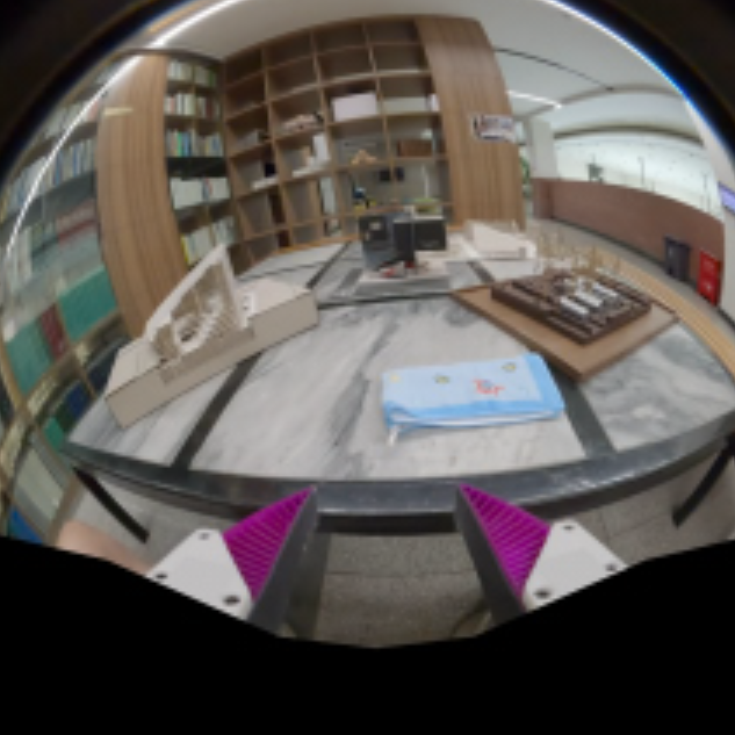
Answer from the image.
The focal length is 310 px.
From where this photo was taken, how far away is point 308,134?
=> 2316 mm.
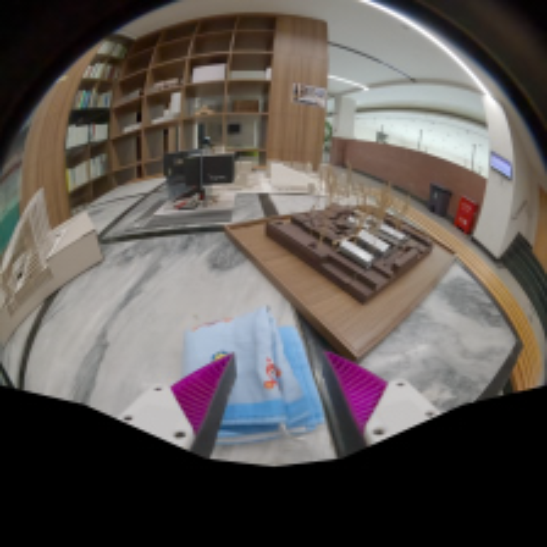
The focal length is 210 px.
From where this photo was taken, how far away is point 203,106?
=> 1907 mm.
